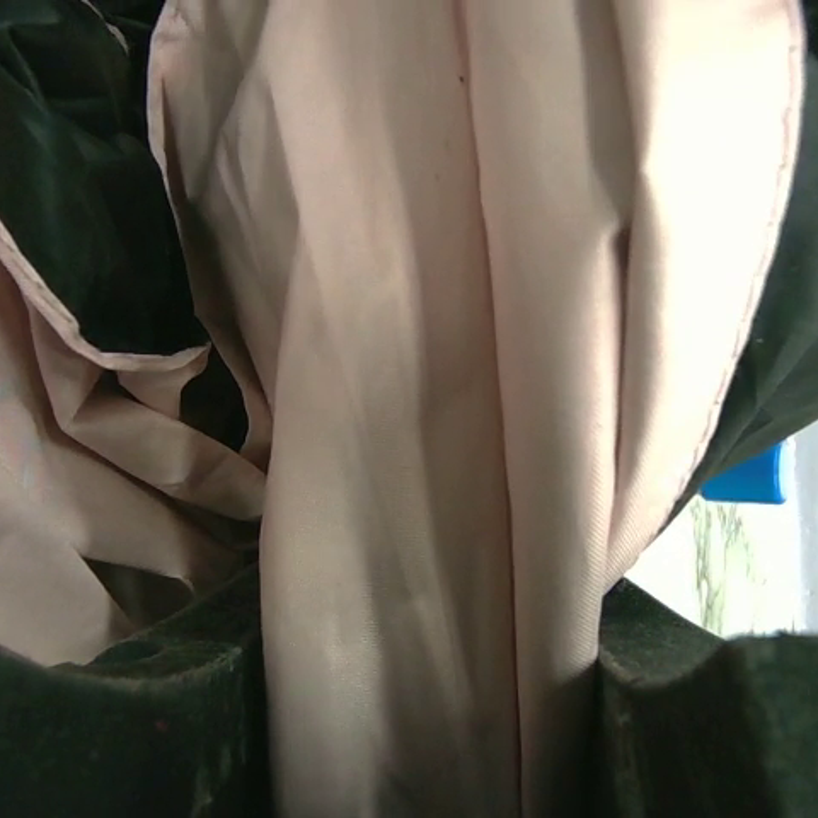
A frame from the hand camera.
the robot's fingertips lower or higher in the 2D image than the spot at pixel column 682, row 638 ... higher
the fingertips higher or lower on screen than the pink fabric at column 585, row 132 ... lower
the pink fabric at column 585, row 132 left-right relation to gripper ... right
